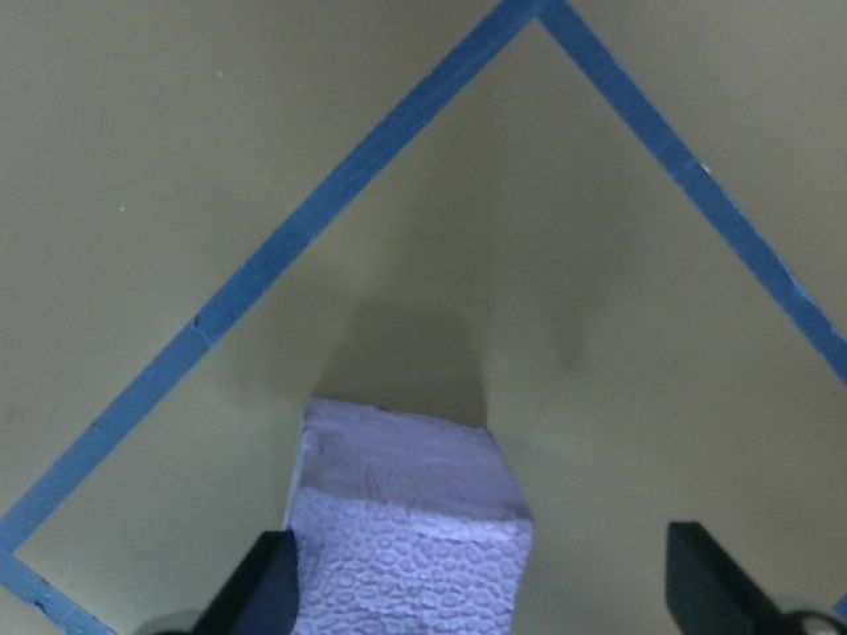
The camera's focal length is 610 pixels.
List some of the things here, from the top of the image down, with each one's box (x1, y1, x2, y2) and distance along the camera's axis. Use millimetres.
1. blue tape: [541, 0, 847, 384], 181 mm
2. blue tape: [0, 0, 549, 601], 180 mm
3. purple block: [286, 400, 533, 635], 137 mm
4. blue tape: [0, 554, 115, 635], 191 mm

